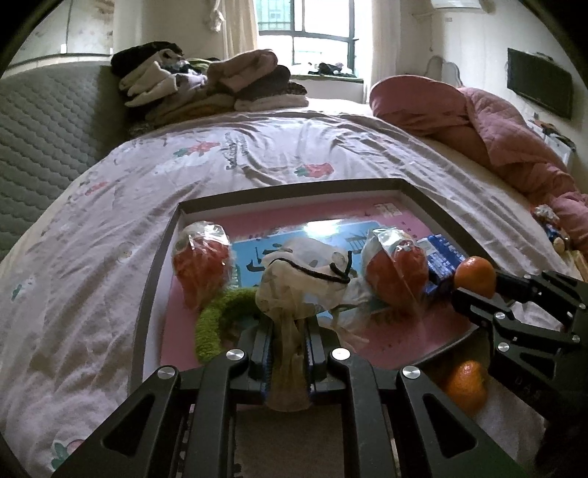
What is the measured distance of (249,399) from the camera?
65 mm

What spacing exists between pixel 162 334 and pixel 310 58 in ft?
11.884

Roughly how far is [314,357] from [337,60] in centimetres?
376.6

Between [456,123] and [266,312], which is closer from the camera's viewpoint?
[266,312]

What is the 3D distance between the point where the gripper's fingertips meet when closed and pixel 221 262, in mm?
60

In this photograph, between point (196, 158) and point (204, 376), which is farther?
point (196, 158)

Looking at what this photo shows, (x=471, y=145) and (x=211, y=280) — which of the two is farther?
(x=471, y=145)

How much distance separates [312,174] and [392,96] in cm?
61.8

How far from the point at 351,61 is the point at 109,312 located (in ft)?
12.568

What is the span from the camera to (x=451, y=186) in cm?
34.2

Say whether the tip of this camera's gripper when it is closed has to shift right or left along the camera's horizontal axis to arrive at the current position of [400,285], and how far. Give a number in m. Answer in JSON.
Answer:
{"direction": "right", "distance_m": 0.073}

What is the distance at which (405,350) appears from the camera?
136 mm

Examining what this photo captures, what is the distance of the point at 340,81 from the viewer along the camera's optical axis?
7.143 feet

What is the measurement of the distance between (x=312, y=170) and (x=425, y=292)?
0.944ft

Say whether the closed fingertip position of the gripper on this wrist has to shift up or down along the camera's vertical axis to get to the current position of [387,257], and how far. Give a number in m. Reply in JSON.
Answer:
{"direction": "up", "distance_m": 0.032}

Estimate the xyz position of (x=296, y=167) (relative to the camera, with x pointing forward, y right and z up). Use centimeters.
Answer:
(37.6, 1.1, 14.8)

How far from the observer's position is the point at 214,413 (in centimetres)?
4.9

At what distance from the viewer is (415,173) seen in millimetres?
364

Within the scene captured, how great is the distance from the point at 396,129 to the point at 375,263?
58.7 cm

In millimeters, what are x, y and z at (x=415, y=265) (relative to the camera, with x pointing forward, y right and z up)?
(136, 84, -9)

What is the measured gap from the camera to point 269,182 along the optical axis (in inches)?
13.21

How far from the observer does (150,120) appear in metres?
0.875

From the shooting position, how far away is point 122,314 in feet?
0.523

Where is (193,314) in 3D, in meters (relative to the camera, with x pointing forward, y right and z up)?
(0.163, -0.077, -0.049)

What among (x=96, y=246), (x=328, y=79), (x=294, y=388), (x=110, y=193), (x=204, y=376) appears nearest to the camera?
(x=204, y=376)

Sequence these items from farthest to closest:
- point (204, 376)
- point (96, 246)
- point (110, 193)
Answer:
point (110, 193) → point (96, 246) → point (204, 376)

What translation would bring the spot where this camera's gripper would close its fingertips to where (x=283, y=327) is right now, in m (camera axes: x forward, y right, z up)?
(-0.030, -0.003, 0.000)
